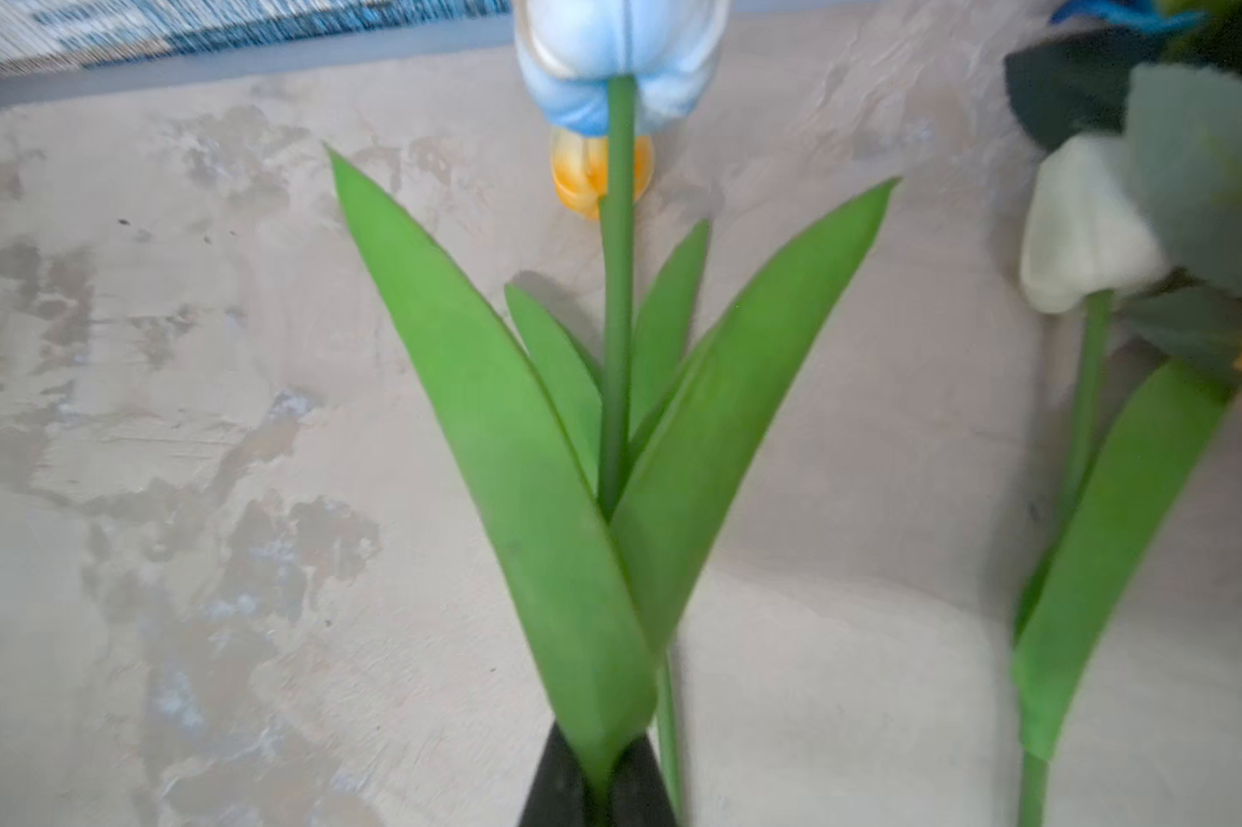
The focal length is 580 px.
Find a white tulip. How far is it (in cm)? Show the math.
Position in the image: (1089, 240)
Edges: (1050, 154), (1101, 290)
Size in the image = sqrt((1101 - 1050)^2 + (290 - 154)^2) = 145 px
Physical size ≈ 3.5 cm
Depth = focal length * physical size / size in the image = 580 * 3.5 / 145 = 14.0 cm
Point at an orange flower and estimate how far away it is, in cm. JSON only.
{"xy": [573, 175], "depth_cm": 17.5}
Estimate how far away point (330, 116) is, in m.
0.246
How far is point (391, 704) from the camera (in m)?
0.184
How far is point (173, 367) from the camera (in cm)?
23.5
